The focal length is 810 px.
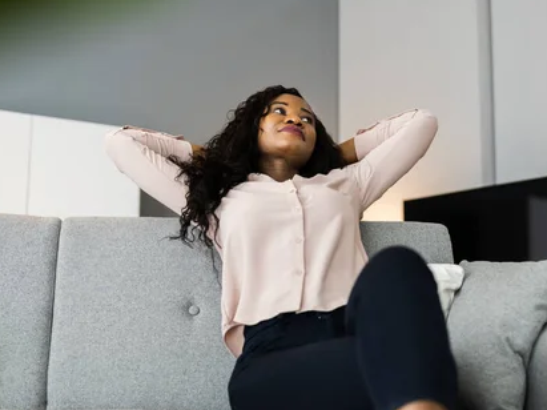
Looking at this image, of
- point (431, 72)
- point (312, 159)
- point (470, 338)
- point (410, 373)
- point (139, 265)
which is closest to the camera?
point (410, 373)

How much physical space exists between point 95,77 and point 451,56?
176 centimetres

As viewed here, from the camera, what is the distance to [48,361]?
177 cm

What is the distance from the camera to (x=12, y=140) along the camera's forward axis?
3.38 metres

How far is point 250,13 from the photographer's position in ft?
14.9

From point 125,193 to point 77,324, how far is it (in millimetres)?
1839

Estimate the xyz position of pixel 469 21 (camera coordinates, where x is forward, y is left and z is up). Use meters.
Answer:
(3.86, -0.93, 0.87)

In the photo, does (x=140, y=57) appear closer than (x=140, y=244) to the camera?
No

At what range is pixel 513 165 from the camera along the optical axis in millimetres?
3611

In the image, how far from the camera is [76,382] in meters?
1.73

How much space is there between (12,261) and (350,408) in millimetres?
915

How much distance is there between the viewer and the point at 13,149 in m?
3.38

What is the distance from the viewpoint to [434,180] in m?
4.04

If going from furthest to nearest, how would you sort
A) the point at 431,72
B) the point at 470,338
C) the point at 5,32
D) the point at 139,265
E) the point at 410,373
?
the point at 431,72, the point at 139,265, the point at 470,338, the point at 410,373, the point at 5,32

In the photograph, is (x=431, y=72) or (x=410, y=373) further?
(x=431, y=72)

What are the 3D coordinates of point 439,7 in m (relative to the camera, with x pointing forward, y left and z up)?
(4.07, -0.84, 0.99)

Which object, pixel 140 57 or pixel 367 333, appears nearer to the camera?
pixel 367 333

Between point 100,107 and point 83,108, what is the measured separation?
0.29 feet

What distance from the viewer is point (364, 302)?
1175 mm

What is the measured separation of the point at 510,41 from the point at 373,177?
1928mm

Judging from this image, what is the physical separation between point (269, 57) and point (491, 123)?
138cm

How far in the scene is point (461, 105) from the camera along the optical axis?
387 centimetres

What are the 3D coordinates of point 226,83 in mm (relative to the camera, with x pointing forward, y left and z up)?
(4410, 254, 664)
